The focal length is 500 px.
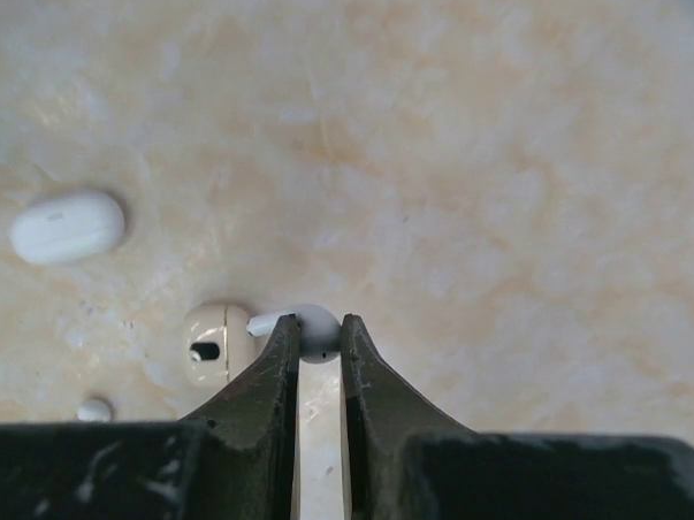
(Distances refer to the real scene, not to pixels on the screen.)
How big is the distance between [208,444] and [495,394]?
0.349m

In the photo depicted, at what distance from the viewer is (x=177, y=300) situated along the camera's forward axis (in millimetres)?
329

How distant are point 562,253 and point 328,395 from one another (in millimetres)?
267

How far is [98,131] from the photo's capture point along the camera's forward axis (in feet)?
1.039

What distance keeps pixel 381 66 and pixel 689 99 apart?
8.74 inches

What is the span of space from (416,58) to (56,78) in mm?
234

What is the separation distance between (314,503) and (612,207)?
296 mm

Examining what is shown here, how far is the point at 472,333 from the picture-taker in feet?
1.144

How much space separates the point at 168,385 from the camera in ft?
1.088

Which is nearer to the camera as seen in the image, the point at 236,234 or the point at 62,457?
the point at 62,457

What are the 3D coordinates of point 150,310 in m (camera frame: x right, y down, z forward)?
(-0.131, 0.033, 0.327)

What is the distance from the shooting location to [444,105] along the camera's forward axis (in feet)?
1.104

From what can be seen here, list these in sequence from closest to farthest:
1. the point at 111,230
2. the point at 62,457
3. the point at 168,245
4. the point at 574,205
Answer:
the point at 62,457 → the point at 111,230 → the point at 168,245 → the point at 574,205

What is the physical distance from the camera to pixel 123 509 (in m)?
0.031

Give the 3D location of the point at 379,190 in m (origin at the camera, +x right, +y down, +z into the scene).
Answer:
(0.022, -0.047, 0.336)

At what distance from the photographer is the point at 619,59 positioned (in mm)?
346

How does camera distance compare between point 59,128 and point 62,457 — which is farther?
point 59,128

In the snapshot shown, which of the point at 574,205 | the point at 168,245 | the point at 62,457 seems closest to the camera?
the point at 62,457

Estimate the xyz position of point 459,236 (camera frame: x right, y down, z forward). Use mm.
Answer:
(77, -16, 343)

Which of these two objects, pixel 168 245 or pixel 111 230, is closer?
pixel 111 230

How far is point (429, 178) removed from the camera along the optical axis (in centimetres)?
33.9

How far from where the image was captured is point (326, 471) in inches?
13.63

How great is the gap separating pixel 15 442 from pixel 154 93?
1.068 feet
